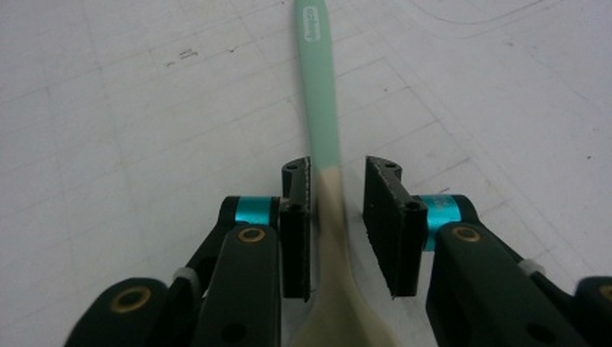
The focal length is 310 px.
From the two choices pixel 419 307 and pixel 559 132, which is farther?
pixel 559 132

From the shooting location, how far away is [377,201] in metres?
0.08

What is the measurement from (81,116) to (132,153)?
0.109 ft

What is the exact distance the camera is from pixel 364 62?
0.14 meters

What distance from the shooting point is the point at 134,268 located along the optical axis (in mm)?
104

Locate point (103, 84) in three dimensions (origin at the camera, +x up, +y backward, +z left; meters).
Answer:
(0.040, -0.142, 0.092)

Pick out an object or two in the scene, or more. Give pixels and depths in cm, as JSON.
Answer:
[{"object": "spoon", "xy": [322, 109], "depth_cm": 12.6}]

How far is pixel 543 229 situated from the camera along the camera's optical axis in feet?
0.34

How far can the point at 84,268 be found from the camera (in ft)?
0.34

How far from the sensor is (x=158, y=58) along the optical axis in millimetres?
147

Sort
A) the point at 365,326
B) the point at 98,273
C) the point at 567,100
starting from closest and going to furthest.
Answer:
the point at 365,326 < the point at 98,273 < the point at 567,100

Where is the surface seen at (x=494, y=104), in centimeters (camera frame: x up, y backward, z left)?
(2.8, -12.7, -7.7)

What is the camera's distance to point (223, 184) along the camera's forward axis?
0.383 feet

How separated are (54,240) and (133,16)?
0.12 metres

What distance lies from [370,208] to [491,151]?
0.06 metres

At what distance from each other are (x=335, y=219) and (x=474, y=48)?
0.11m

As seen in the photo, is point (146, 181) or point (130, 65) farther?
point (130, 65)

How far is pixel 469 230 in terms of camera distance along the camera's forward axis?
0.212 feet
